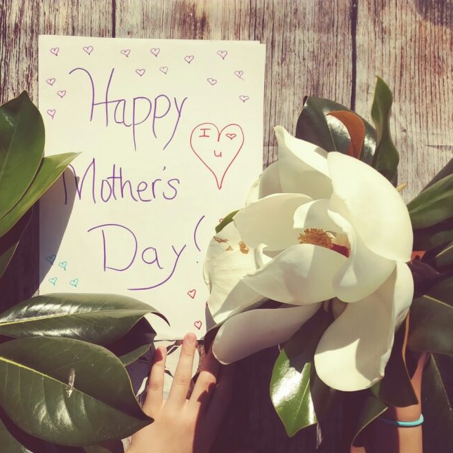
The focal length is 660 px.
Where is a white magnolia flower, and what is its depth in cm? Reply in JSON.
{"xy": [314, 263], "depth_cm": 46.6}
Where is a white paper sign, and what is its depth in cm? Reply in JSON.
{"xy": [146, 163], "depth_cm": 70.3}
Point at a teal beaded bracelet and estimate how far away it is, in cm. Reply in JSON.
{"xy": [403, 423], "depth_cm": 59.7}
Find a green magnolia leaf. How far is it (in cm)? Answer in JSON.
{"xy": [71, 317], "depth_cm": 58.7}
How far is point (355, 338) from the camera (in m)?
0.493
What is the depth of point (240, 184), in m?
0.699
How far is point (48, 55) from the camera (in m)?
0.698
